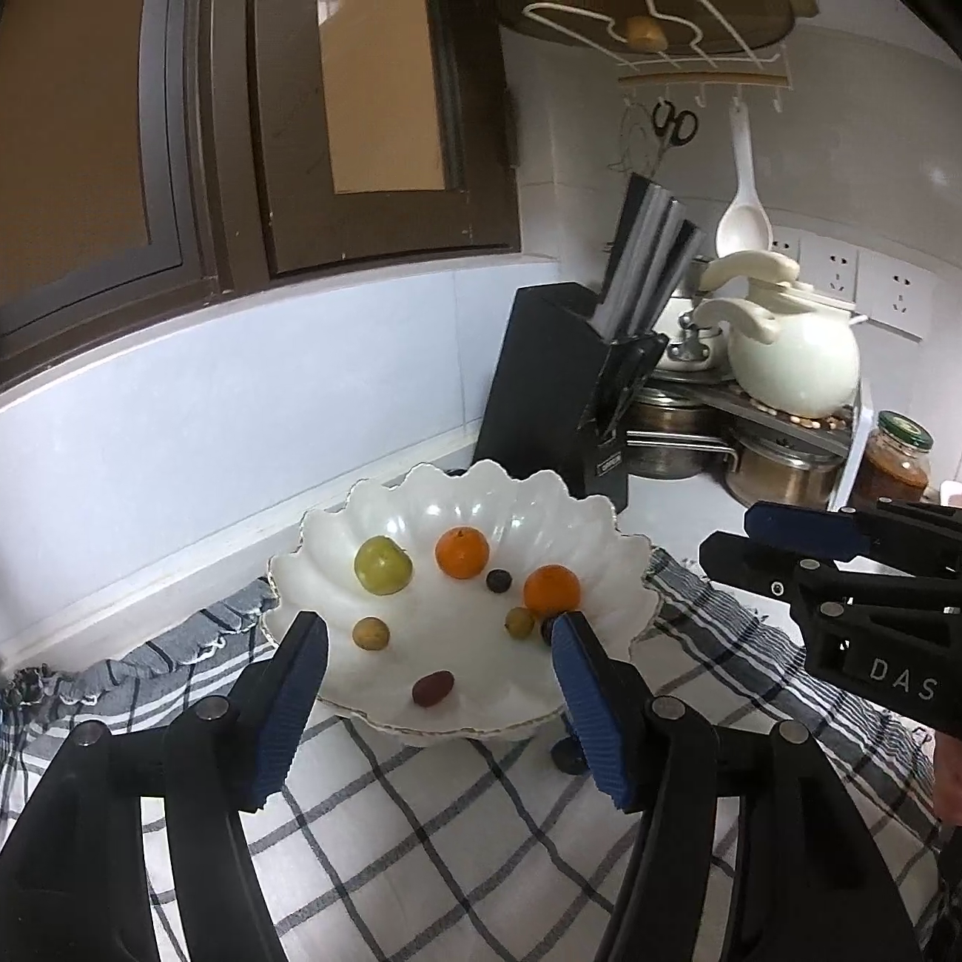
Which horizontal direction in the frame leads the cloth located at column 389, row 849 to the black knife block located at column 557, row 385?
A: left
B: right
B
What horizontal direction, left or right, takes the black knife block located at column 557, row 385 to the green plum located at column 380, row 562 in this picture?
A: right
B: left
B
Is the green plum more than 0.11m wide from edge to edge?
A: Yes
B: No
B
